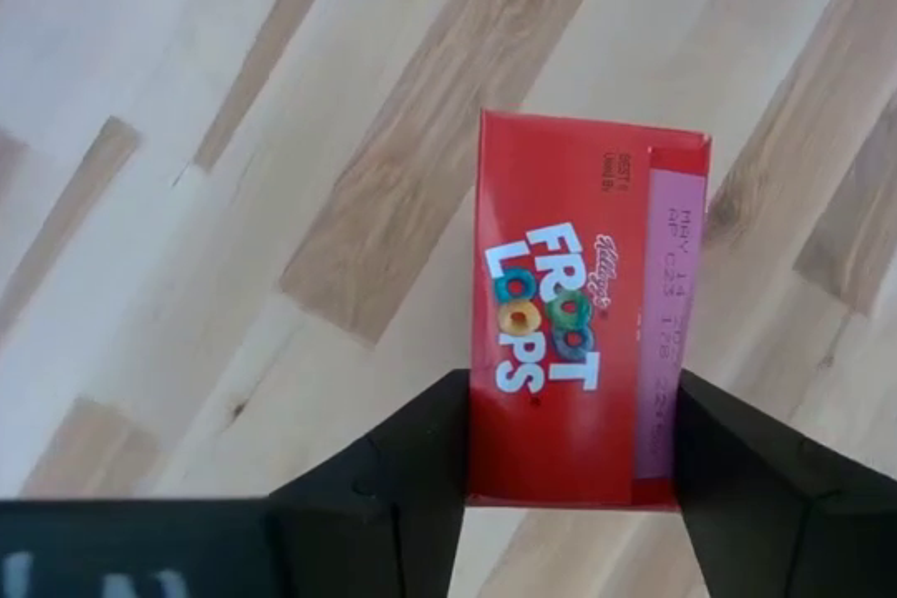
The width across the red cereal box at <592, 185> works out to 37 mm.
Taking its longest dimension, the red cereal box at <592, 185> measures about 66 mm.
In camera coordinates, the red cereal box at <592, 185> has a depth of 90 mm.
